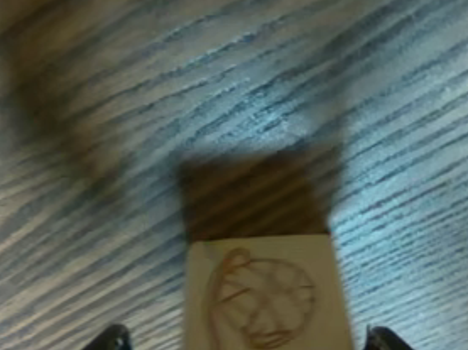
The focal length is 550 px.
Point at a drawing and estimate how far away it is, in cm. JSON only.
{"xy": [259, 295], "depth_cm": 9.8}
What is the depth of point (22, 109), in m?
0.094
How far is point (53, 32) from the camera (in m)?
0.086
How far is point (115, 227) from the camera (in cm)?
11.1
